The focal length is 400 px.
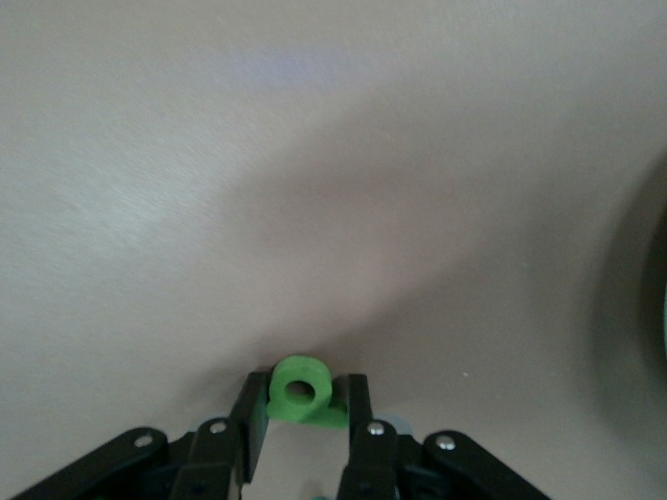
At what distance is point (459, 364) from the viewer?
0.536ft

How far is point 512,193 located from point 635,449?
0.412ft

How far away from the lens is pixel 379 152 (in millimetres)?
148

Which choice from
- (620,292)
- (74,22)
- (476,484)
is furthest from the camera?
(620,292)

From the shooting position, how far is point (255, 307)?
0.512 feet

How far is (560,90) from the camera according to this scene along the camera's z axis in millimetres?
147

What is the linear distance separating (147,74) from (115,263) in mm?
70

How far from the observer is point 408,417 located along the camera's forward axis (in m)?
0.166

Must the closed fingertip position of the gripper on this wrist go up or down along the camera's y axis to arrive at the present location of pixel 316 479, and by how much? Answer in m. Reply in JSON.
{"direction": "down", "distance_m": 0.037}

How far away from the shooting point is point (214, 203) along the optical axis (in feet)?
0.489

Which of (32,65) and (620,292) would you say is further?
(620,292)

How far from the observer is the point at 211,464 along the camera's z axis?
0.317 ft

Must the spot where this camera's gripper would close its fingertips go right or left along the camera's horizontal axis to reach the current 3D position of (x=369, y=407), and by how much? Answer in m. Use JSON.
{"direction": "right", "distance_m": 0.022}

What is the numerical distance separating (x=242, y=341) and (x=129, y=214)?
0.064m

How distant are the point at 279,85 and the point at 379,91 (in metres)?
0.036

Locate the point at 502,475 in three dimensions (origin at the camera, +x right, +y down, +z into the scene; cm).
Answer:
(4.0, 5.4, 9.6)

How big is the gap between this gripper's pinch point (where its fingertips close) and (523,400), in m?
0.089

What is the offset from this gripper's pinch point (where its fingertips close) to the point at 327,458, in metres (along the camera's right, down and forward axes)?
(0.007, 0.027, 0.004)

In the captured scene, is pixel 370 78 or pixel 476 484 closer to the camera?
pixel 476 484

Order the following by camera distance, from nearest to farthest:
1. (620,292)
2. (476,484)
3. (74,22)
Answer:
(476,484), (74,22), (620,292)

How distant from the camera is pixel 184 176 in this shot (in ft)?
0.482

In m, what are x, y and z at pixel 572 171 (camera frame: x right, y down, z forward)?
(0.090, -0.030, 0.152)

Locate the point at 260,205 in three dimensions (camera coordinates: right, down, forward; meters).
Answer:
(-0.028, -0.017, 0.150)

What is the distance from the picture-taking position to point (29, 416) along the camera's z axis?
0.160 metres

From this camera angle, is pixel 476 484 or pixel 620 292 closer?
pixel 476 484

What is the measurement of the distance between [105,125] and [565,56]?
16.8cm

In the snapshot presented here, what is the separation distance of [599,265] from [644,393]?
0.060 metres
